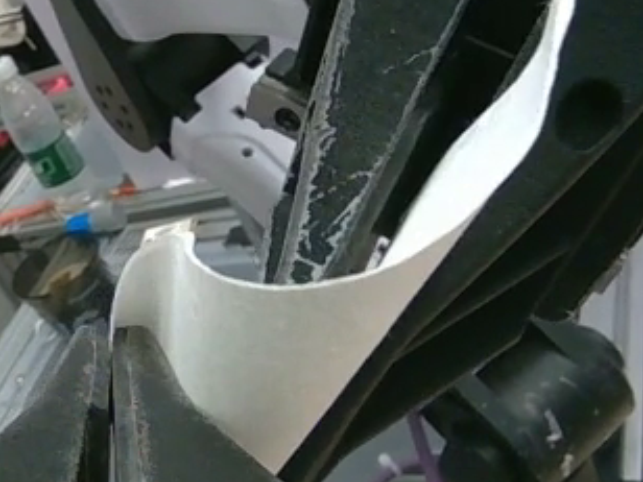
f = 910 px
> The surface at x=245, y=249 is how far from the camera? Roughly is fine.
0.86 m
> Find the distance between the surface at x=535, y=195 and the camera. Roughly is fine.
0.13 m
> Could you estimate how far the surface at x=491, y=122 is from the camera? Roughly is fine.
0.13 m
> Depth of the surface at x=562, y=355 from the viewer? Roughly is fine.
0.46 m
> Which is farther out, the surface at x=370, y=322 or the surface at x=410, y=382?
The surface at x=410, y=382
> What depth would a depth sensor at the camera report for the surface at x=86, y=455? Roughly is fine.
0.09 m
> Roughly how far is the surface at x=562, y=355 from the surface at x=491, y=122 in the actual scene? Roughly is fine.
0.34 m
